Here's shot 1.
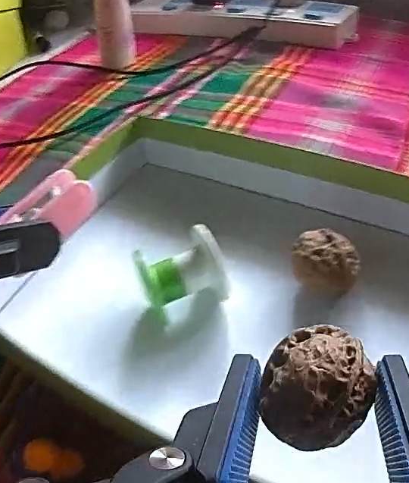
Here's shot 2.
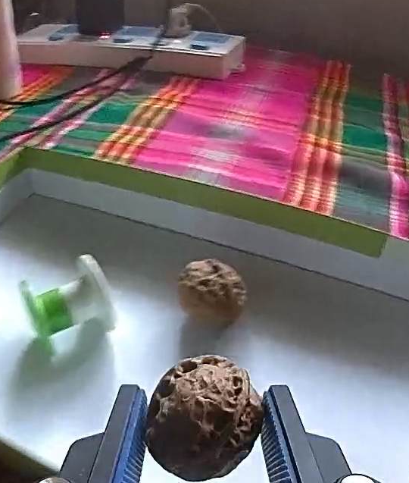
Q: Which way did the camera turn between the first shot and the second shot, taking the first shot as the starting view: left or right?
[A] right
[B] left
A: [A] right
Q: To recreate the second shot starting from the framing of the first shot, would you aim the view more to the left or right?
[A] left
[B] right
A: [B] right
